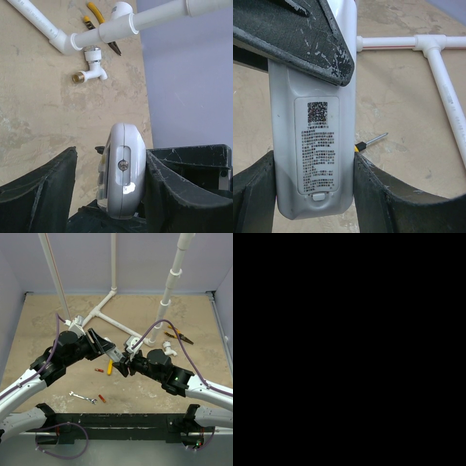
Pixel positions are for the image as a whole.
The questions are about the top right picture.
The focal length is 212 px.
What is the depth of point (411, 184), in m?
0.338
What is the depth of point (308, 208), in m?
0.124
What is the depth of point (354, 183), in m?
0.132
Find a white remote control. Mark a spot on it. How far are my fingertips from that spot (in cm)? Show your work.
Where the fingertips would meet: pixel (316, 156), depth ≈ 14.8 cm
White remote control: pixel (312, 146), depth ≈ 11.7 cm
Forward = object depth − fingertip depth = 11.7 − 14.8 = -3.1 cm
Right of the fingertips ≈ -0.2 cm
Down from the fingertips ≈ -1.1 cm
Total distance = √(forward² + right² + down²) = √((-3.1)² + (-0.2)² + (-1.1)²) = 3.3 cm
